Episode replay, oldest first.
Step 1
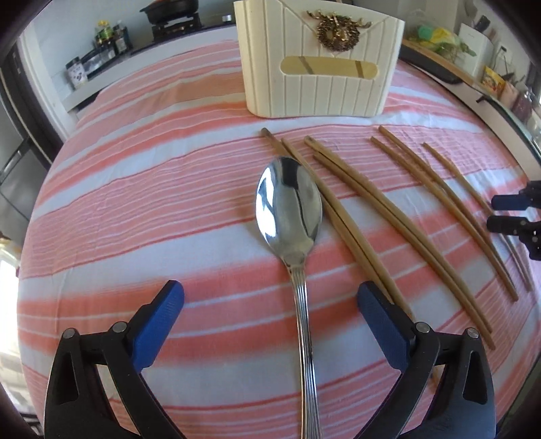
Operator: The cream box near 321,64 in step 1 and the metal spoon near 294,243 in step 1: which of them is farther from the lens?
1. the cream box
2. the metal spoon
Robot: 1
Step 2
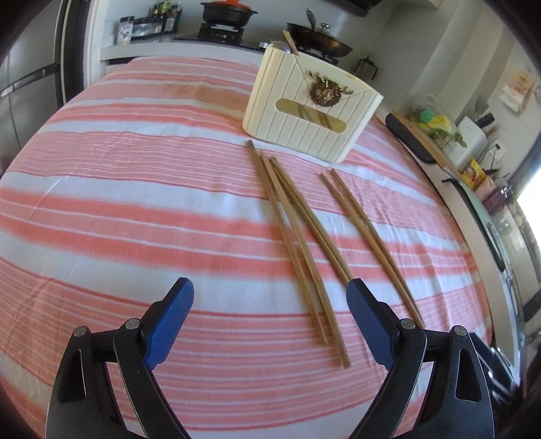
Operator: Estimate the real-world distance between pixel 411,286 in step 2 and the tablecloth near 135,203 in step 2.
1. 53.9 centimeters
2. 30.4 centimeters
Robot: 2
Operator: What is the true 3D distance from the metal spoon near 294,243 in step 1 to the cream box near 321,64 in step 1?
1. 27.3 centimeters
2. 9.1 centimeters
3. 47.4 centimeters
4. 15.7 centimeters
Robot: 4
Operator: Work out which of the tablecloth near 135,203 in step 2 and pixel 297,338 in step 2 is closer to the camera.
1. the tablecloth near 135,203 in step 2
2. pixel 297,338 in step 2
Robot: 2
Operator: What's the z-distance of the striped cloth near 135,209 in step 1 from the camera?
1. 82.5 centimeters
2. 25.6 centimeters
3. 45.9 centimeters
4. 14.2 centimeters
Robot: 4
